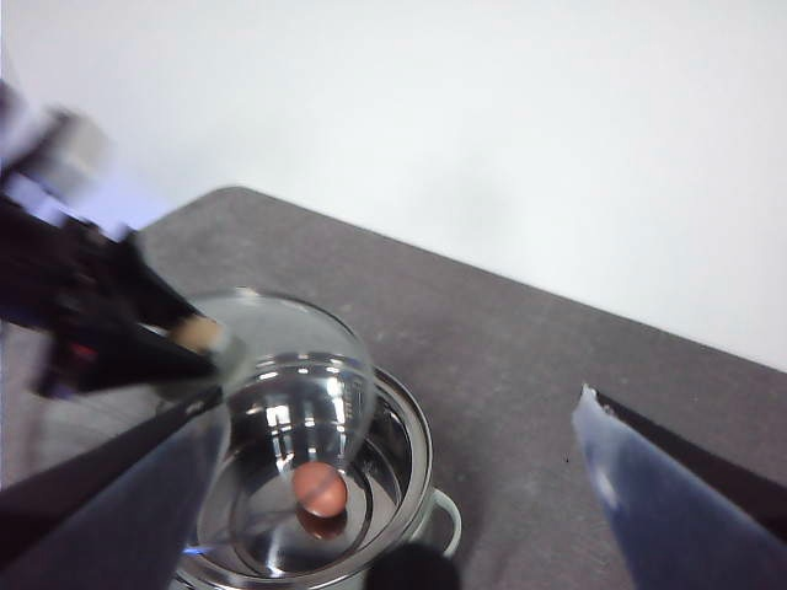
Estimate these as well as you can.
Of the pot near [416, 434] and the lid near [300, 357], the object with the smaller distance to the gripper's fingertips is the pot.
Toward the lid near [300, 357], the egg near [321, 488] must move in the image in this vertical direction: up.
Direction to move the gripper sideways, away from the egg near [321, 488]: right.
